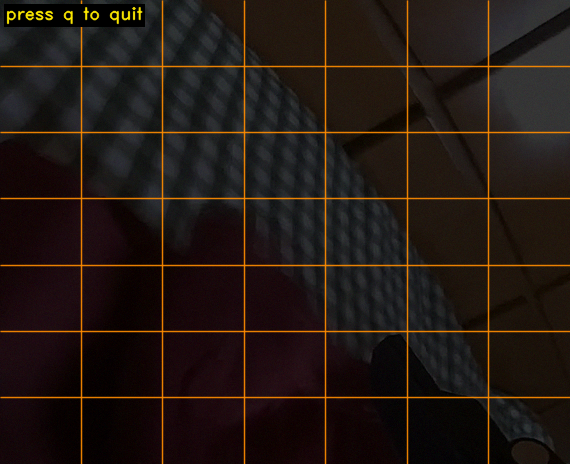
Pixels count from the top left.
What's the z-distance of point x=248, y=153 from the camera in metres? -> Point x=248, y=153 sits about 0.40 metres away.
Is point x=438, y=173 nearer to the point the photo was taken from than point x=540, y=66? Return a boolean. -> false
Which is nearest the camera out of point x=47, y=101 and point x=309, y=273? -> Point x=47, y=101, by the look of it.
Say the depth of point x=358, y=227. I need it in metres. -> 0.55 metres from the camera.
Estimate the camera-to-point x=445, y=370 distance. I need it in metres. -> About 0.62 metres from the camera.
